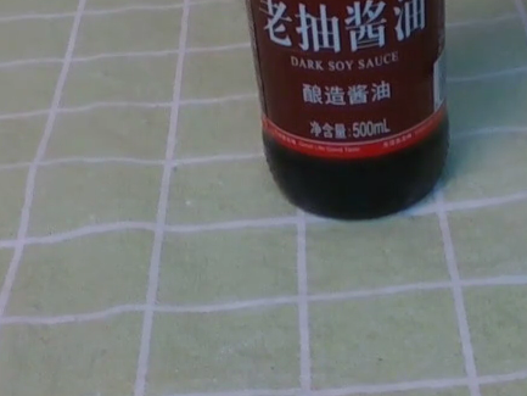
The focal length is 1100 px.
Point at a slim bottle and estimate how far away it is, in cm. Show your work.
Pixel: (349, 45)
Edge pixels: (249, 23), (445, 20)
Size in pixels = √((445 - 249)² + (23 - 20)²) = 196 px
Actual size ≈ 6.1 cm
Distance = focal length · actual size / size in pixels = 1100 · 6.1 / 196 = 34.2 cm
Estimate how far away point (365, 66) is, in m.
0.33
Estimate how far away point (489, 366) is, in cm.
31.7
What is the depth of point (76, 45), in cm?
47.0
